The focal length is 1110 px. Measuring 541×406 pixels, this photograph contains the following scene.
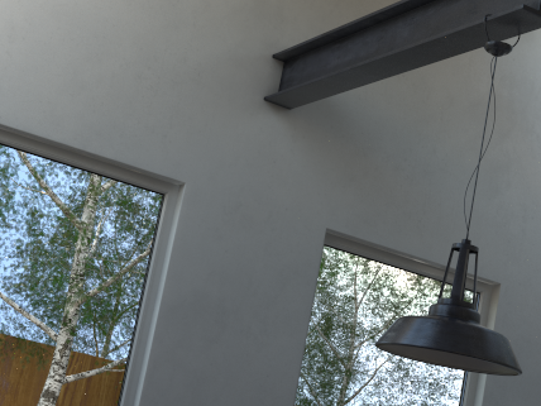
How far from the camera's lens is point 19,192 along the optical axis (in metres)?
4.27

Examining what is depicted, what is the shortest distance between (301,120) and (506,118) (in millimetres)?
1137

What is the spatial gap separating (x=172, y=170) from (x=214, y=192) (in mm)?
209

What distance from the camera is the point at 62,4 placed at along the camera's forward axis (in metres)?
4.34

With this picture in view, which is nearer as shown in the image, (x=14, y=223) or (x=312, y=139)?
(x=14, y=223)

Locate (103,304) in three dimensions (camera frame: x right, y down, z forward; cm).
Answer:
(-68, 41, 440)

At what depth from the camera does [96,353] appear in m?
4.37

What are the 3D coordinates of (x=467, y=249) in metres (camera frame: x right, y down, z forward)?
(0.58, 0.14, 3.39)

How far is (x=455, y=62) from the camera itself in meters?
5.30

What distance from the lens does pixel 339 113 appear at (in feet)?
16.2

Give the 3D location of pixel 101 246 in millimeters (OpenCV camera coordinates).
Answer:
(-687, 174, 4424)

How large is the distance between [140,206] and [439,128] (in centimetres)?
152

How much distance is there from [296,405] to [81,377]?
99 cm

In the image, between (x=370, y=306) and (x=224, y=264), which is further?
(x=370, y=306)

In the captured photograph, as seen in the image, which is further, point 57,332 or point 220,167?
point 220,167

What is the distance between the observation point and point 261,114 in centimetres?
475

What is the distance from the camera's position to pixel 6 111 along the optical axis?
13.7ft

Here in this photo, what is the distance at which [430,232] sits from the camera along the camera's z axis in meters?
5.13

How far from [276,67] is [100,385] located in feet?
5.10

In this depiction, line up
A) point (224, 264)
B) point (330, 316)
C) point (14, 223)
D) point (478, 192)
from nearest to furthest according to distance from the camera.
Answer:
1. point (14, 223)
2. point (224, 264)
3. point (330, 316)
4. point (478, 192)

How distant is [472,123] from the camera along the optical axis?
531 centimetres

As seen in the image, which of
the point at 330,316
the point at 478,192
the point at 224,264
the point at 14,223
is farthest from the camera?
the point at 478,192

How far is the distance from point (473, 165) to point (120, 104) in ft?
5.84
